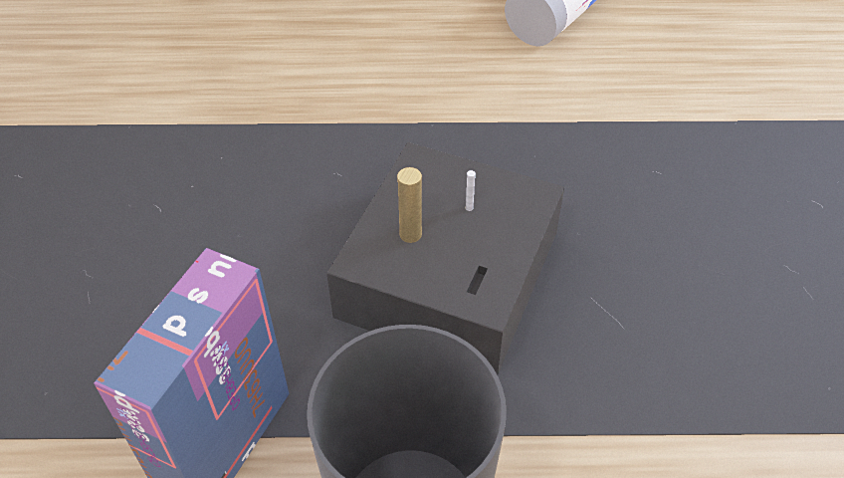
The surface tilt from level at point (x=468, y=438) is 87°.
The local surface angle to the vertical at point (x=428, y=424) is 3°.
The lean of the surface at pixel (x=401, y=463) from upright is 90°.
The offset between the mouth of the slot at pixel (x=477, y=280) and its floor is 0.7 centimetres.
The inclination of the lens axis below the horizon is 50°.
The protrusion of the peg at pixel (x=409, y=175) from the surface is 4.7 centimetres.
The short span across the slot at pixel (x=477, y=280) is 0.5 centimetres.
